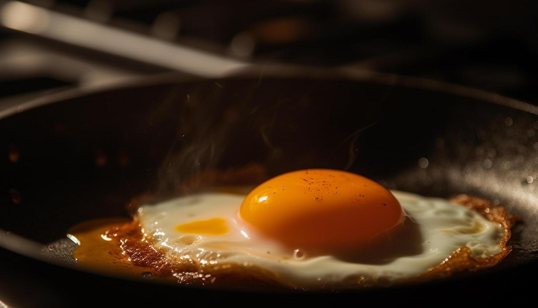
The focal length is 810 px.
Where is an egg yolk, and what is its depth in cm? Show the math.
Pixel: (322, 211)
Edges: (242, 206), (403, 216)
Span in the image = √((403 − 242)² + (216 − 206)²) = 161 px
Real span ≈ 4.1 cm
Distance from the camera = focal length × real span / span in the image = 810 × 4.1 / 161 = 20.6 cm
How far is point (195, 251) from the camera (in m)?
0.20
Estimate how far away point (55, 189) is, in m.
0.23
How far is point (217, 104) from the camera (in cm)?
26.5
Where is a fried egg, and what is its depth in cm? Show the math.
Pixel: (315, 231)
Edges: (82, 244), (509, 231)
Span in the image = √((509 − 82)² + (244 − 231)²) = 427 px
Real span ≈ 10.7 cm
Distance from the camera = focal length × real span / span in the image = 810 × 10.7 / 427 = 20.3 cm
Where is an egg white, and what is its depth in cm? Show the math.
Pixel: (301, 266)
Edges: (143, 231), (498, 242)
Span in the image = √((498 − 143)² + (242 − 231)²) = 355 px
Real span ≈ 9.0 cm
Distance from the camera = focal length × real span / span in the image = 810 × 9.0 / 355 = 20.5 cm
